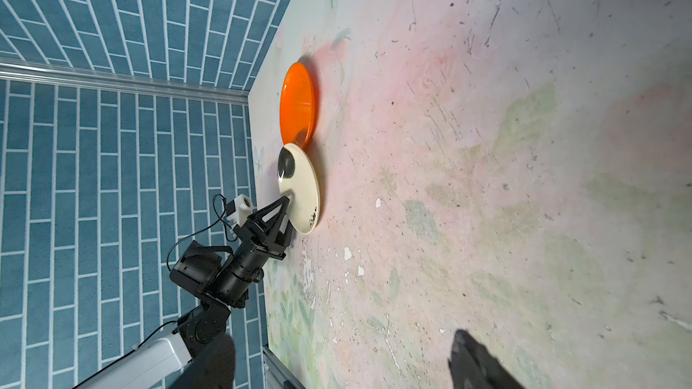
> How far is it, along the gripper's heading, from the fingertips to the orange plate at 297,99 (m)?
0.445 m in the pointing direction.
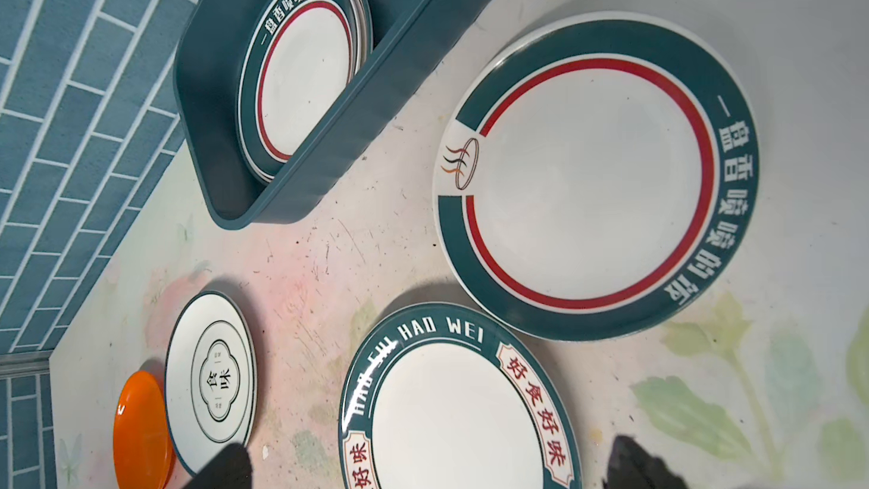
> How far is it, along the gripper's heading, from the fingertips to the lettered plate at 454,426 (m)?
0.131 m in the pointing direction.
